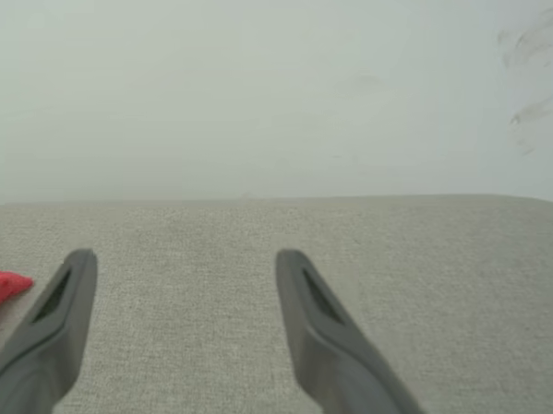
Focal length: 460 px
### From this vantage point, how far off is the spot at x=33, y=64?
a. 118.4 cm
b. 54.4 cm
b

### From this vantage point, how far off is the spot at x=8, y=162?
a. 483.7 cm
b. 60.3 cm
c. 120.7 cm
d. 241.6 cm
b

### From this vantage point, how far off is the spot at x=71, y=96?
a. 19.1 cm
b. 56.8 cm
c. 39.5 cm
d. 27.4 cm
b

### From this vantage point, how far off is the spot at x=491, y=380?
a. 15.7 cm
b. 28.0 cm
b

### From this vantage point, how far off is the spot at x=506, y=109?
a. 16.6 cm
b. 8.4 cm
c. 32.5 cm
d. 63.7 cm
d

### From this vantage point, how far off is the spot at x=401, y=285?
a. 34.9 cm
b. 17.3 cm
a

